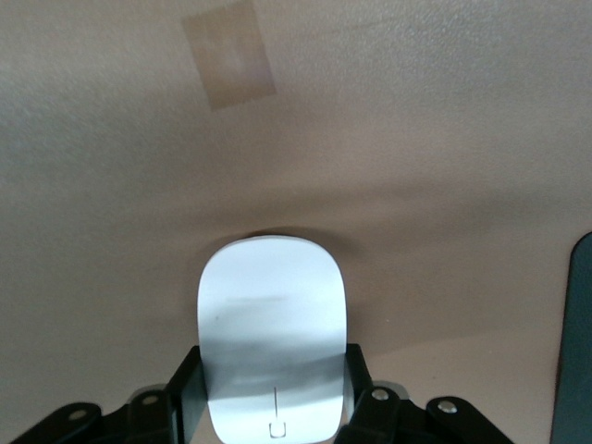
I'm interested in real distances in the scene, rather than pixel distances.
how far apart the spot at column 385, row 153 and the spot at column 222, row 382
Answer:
116 millimeters.
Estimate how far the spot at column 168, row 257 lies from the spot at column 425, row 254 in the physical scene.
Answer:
108 millimeters.
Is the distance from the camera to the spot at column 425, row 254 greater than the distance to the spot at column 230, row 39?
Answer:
Yes.
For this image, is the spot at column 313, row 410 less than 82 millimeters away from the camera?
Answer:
No.
